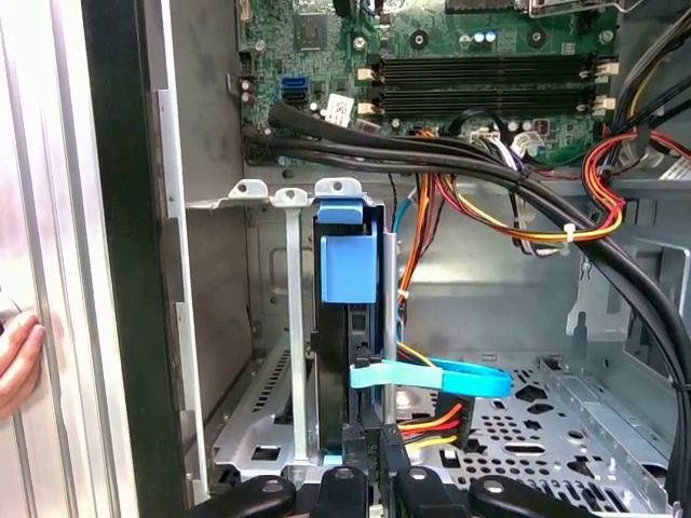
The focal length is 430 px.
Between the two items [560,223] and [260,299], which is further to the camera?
[260,299]

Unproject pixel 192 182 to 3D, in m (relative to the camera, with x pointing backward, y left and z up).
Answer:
(-0.223, 0.080, 0.042)

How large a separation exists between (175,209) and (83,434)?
0.320m

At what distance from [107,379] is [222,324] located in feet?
0.561

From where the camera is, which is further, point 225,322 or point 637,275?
point 225,322

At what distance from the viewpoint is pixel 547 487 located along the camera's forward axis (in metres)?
0.197

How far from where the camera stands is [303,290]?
17.4 cm

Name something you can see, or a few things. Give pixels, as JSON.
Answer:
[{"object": "light-blue flat cable", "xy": [443, 379]}]

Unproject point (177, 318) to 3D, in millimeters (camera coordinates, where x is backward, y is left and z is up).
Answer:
(-162, 64, -21)

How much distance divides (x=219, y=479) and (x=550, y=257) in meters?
0.264

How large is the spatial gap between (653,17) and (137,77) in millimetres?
312

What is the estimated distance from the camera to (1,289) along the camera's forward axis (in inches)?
13.68

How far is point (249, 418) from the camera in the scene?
0.726ft

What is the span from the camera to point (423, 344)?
1.097 ft

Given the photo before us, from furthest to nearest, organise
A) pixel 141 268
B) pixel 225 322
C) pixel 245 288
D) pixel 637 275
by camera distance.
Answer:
1. pixel 245 288
2. pixel 225 322
3. pixel 637 275
4. pixel 141 268

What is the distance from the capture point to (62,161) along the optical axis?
0.325 metres

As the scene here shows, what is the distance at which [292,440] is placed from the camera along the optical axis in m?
0.204

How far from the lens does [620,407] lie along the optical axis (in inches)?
10.35
